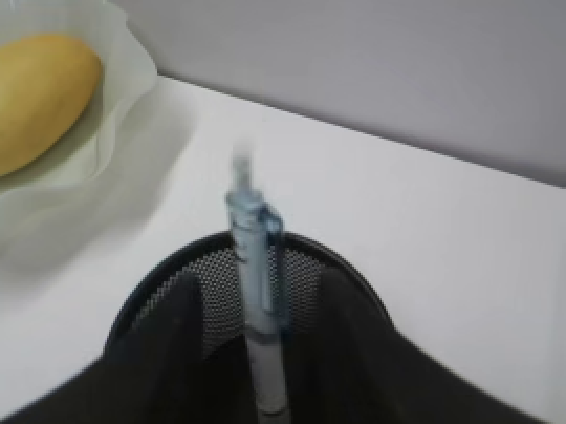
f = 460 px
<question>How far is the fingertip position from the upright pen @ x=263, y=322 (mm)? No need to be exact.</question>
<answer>11 mm.</answer>
